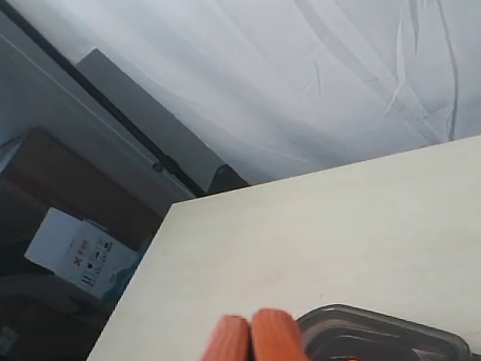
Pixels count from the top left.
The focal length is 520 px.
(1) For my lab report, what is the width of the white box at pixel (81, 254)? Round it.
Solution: 0.2 m
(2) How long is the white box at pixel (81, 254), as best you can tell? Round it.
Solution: 0.3 m
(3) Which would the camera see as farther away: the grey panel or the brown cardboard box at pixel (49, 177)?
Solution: The brown cardboard box
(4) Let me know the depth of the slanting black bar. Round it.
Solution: 1.0 m
